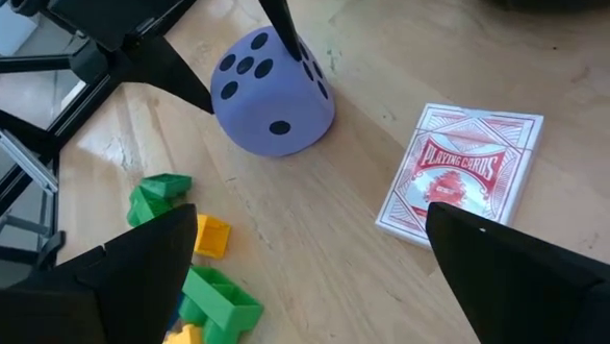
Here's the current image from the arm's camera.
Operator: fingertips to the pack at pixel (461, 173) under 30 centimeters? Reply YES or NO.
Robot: YES
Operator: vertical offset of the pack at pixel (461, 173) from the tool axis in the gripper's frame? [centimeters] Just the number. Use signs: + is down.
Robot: 2
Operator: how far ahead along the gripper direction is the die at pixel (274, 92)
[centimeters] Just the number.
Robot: 15
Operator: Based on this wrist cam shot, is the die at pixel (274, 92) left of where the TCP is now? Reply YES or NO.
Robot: YES
